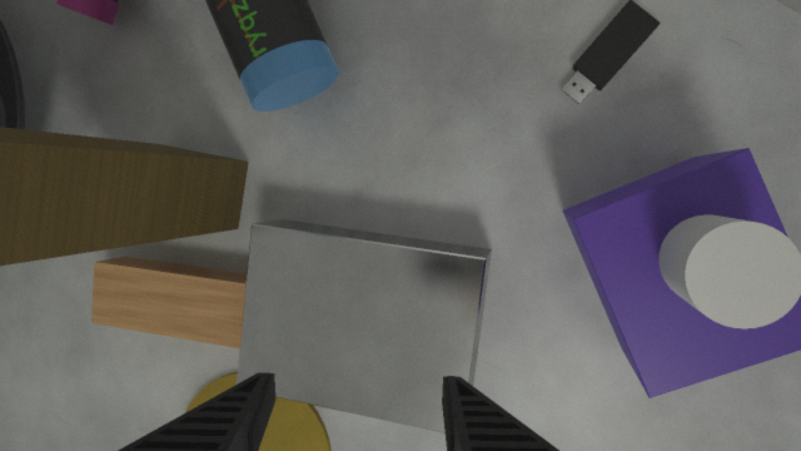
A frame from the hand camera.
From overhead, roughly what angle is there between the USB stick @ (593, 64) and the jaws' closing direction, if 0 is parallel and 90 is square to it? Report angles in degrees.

50

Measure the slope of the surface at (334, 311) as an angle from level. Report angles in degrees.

0

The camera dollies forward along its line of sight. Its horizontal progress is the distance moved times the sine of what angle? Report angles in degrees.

13

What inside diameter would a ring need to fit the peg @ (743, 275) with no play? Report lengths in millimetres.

35

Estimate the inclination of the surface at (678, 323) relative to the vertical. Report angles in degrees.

90

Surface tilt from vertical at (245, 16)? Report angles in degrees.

88

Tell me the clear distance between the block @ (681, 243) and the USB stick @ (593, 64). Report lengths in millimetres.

47

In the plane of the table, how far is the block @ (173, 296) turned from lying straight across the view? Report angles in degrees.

6

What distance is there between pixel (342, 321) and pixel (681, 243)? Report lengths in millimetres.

163

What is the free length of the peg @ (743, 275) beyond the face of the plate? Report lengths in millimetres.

40

